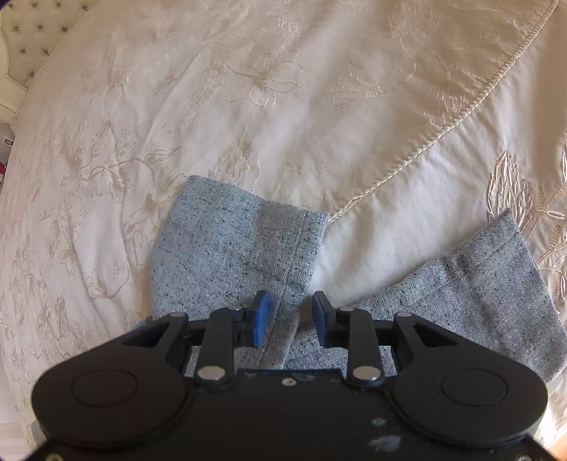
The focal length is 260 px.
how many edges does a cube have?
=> 12 edges
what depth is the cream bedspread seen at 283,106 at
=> 8.0 in
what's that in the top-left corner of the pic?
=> It's a cream padded, button-tufted surface that looks like part of a headboard.
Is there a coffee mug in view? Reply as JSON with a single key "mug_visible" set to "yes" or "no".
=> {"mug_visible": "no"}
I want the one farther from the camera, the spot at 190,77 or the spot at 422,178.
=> The spot at 190,77
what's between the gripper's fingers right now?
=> Grey fabric
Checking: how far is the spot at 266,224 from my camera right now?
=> 6.6 in
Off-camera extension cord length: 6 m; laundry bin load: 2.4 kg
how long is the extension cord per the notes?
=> 6 m
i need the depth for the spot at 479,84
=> 5.4 in
